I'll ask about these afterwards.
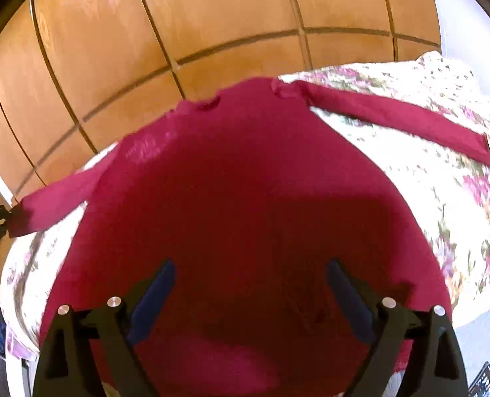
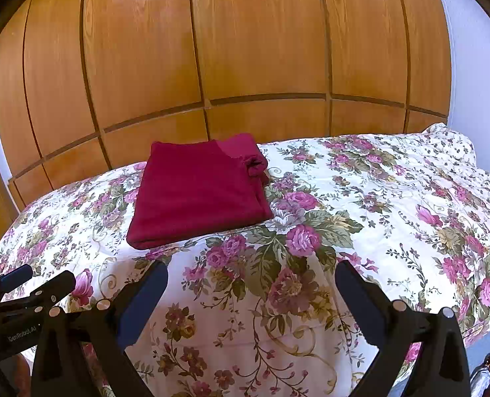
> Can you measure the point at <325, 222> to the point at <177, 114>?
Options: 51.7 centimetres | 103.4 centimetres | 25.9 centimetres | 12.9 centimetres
51.7 centimetres
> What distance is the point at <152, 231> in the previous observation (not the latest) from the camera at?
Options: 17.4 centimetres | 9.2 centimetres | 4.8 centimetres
17.4 centimetres
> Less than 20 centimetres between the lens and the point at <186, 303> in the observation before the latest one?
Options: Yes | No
Yes
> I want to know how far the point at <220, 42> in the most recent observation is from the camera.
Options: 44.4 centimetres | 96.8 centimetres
44.4 centimetres
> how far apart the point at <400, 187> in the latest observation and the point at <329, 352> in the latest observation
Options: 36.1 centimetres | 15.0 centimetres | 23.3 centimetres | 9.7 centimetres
36.1 centimetres
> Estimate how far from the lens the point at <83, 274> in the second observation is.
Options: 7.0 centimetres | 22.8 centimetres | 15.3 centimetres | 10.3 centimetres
22.8 centimetres
